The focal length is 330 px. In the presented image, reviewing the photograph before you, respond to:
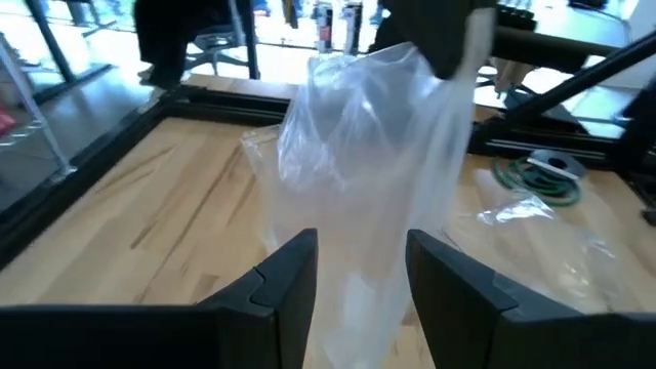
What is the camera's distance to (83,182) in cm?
40.7

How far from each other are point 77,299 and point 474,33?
0.369 m

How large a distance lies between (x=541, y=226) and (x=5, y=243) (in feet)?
1.921

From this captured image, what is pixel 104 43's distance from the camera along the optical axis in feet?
10.667

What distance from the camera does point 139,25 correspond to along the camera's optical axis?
241.5 centimetres

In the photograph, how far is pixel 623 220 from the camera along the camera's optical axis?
42.1 centimetres

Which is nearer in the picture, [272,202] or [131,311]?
[131,311]

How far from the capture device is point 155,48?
8.070ft

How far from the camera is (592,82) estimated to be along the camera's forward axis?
0.440 meters

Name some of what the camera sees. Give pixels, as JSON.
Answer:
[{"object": "clear plastic bag", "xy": [370, 175]}]

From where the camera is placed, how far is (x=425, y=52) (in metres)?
0.104

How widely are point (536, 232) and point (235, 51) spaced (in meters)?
2.678

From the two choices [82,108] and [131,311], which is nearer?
[131,311]

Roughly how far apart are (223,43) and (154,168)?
7.996 ft

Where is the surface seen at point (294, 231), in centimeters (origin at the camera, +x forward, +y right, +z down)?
(37.8, -4.1, 4.9)

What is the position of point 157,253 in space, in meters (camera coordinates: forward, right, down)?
(0.343, -0.180, 0.069)

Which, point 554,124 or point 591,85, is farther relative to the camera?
point 554,124

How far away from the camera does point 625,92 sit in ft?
9.755
